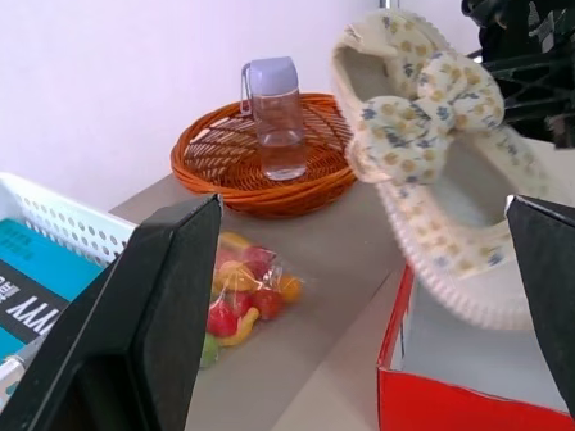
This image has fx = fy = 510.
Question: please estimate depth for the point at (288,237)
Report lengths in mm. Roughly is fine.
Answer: 529 millimetres

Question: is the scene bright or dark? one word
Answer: Bright

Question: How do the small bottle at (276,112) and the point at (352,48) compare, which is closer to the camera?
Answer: the point at (352,48)

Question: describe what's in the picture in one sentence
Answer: Black gripper fingers frame a tabletop with a wicker basket holding a clear bottle, a bag of toy fruit, a white plastic basket, and a floral slipper with a bow above an open red box.

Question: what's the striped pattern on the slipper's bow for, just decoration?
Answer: It's not striped, it's floral.

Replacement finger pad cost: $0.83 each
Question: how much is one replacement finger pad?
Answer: $0.83

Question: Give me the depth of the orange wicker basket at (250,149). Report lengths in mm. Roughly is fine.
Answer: 649 millimetres

